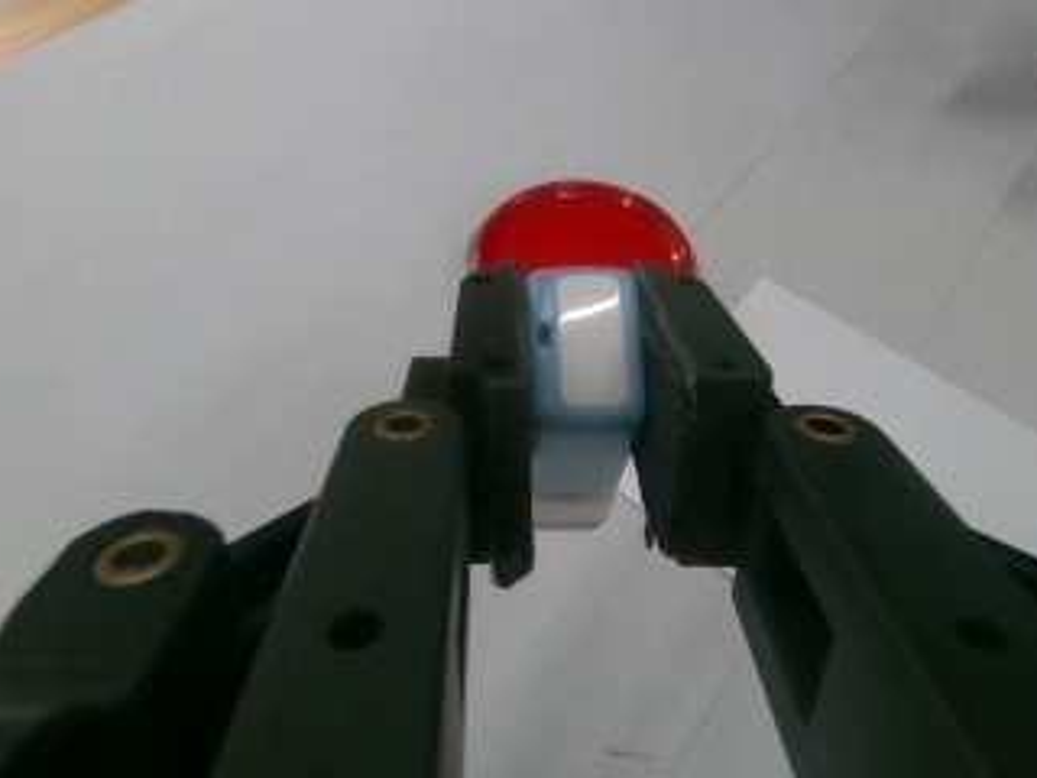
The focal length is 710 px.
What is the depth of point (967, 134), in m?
0.31
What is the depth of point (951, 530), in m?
0.06
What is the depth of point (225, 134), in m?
0.29
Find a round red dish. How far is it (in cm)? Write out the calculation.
Location: (571, 222)
Edges: (485, 225), (679, 229)
Size in pixels = √((679 − 485)² + (229 − 225)²) = 194 px
Real size ≈ 6.9 cm
Depth = focal length × real size / size in pixels = 710 × 6.9 / 194 = 25.3 cm
